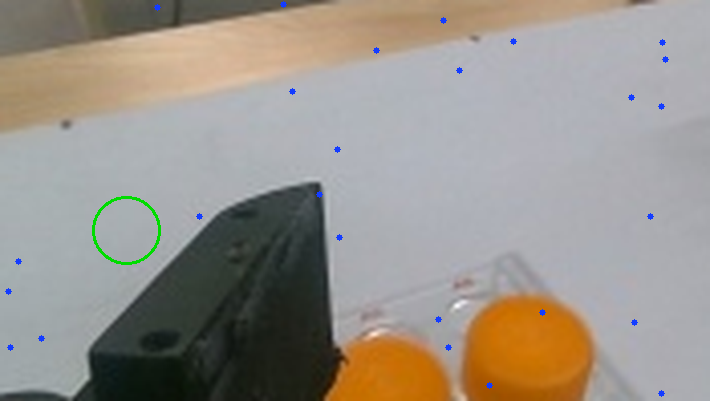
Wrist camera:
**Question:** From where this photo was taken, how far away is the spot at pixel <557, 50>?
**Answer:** The spot at pixel <557, 50> appears at a camera distance of 17.9in.

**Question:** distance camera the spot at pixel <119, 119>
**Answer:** The camera sees the spot at pixel <119, 119> at a depth of 16.0in.

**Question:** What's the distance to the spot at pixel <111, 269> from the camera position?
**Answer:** The range from the camera to the spot at pixel <111, 269> is 13.1in.

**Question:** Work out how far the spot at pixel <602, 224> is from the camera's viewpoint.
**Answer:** Along the camera's viewing axis, the spot at pixel <602, 224> is 13.6in out.

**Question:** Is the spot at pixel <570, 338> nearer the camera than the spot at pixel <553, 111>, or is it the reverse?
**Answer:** In the comparison between the spot at pixel <570, 338> and the spot at pixel <553, 111>, the closer to the camera is the spot at pixel <570, 338>.

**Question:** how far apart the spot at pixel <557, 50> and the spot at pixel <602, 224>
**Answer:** A straight line from the spot at pixel <557, 50> to the spot at pixel <602, 224> would be 5.5in long.

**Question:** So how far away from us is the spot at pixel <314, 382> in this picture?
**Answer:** The spot at pixel <314, 382> appears at a camera distance of 3.8in.

